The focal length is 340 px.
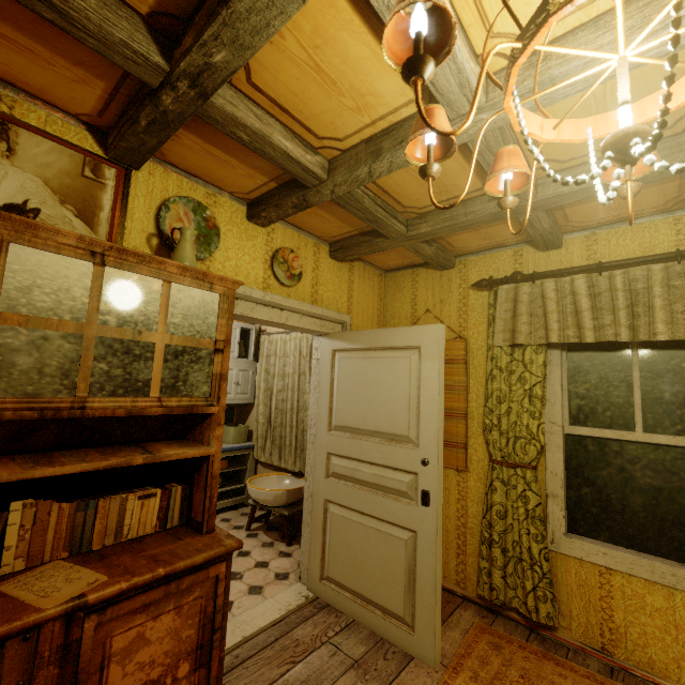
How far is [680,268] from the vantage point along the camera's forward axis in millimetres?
2066

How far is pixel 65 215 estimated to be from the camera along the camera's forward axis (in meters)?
1.63

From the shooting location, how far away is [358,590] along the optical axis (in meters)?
2.45

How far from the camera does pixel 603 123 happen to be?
3.11 feet

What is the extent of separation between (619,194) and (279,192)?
1.74m

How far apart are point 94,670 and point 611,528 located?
2.91 metres

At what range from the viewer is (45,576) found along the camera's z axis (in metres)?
1.23

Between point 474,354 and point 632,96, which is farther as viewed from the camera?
point 474,354

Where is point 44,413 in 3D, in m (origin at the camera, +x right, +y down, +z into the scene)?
(-1.04, 0.25, 1.20)

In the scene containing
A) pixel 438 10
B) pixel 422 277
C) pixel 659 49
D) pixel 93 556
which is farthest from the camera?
pixel 422 277

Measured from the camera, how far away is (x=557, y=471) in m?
2.47

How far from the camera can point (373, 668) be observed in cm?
207

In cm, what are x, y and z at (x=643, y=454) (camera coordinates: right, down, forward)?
(199, 74, 226)

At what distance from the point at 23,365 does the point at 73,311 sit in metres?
0.24

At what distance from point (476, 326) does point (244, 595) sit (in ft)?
9.51

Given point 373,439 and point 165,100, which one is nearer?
point 165,100

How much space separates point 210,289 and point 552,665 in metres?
3.04

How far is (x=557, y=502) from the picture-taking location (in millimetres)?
2449

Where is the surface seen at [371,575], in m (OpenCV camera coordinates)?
(0.21, 1.63, 2.39)

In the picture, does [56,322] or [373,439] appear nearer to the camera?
[56,322]

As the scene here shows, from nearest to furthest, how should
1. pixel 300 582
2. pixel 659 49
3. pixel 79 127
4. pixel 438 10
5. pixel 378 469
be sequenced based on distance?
1. pixel 438 10
2. pixel 659 49
3. pixel 79 127
4. pixel 378 469
5. pixel 300 582

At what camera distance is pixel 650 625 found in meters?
2.08

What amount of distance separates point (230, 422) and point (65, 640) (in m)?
4.09
